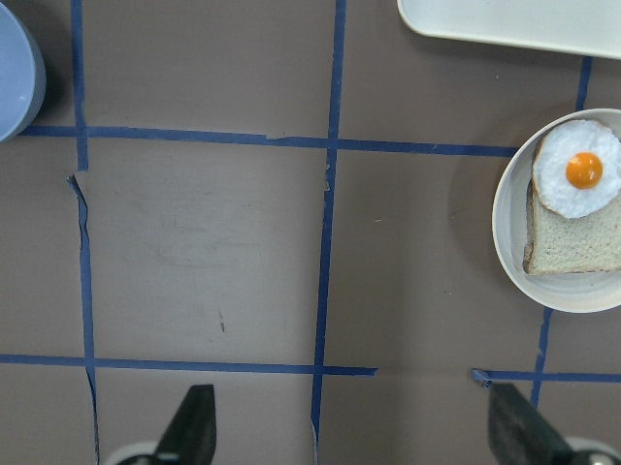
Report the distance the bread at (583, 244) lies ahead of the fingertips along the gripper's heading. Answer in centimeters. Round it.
29 centimeters

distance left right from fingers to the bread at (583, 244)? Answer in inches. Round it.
right 10 inches

